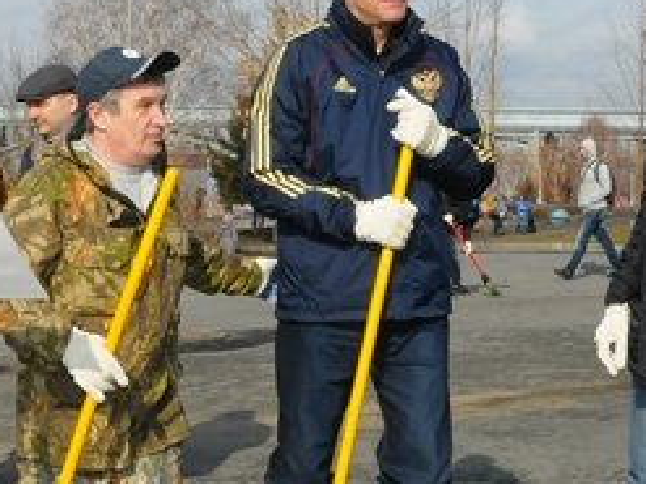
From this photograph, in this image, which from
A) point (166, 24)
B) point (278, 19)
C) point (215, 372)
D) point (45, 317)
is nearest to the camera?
point (45, 317)

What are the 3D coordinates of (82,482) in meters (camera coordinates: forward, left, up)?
(4.14, 0.66, -0.66)

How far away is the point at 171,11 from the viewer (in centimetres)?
5303

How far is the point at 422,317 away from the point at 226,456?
4.13 metres

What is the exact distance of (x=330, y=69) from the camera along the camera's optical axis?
4512mm

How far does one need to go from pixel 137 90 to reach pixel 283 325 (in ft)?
2.82

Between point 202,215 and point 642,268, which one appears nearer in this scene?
point 642,268

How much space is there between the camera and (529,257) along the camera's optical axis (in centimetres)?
2873

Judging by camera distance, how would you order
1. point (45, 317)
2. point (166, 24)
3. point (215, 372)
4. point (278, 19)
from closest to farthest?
1. point (45, 317)
2. point (215, 372)
3. point (278, 19)
4. point (166, 24)

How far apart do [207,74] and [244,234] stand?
498 inches

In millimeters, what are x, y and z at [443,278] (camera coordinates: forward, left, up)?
(4520, -361, -110)

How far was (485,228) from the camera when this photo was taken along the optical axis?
45678 millimetres

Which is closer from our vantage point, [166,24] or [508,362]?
[508,362]

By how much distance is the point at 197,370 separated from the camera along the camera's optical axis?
12159mm

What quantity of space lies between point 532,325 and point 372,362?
36.1 feet

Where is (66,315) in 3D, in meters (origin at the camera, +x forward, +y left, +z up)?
(4.00, 0.68, -0.19)

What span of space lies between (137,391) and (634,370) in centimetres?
140

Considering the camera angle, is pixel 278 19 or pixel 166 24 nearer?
pixel 278 19

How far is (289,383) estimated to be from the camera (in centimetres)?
449

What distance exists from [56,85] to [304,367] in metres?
2.54

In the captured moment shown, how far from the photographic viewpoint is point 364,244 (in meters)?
4.40

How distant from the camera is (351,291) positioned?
173 inches

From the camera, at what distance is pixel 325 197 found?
4371 mm
